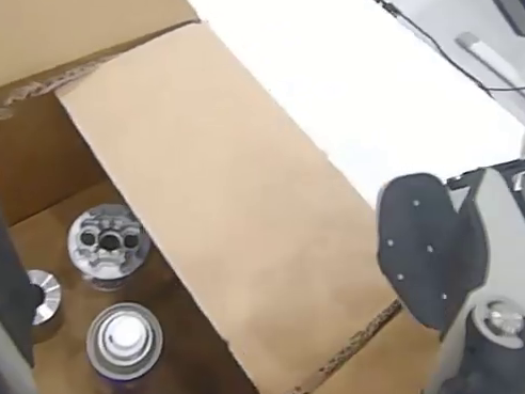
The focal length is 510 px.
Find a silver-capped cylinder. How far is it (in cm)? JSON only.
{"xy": [121, 339], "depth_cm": 28.4}
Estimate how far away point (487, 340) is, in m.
0.080
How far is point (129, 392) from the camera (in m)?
0.367
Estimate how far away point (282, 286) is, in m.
0.280
